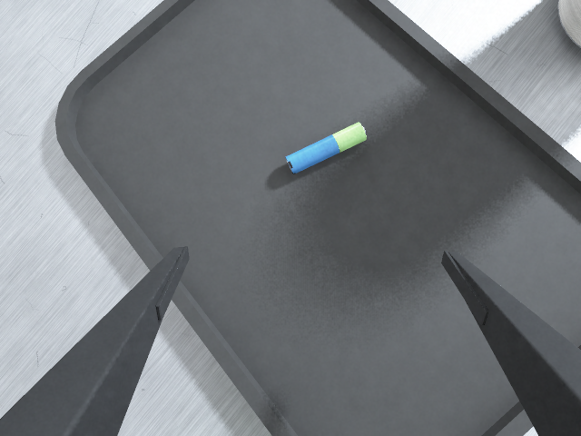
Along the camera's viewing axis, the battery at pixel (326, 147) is 0.203 metres out.
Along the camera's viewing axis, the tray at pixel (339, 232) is 0.204 metres out.
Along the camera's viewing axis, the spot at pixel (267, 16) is 0.235 metres out.
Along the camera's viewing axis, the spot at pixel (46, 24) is 0.261 metres out.
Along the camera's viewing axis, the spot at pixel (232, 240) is 0.211 metres out.
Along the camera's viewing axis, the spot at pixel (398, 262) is 0.197 metres out.
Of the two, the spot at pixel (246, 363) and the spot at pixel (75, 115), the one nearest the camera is the spot at pixel (246, 363).
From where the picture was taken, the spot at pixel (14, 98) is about 0.253 metres away.
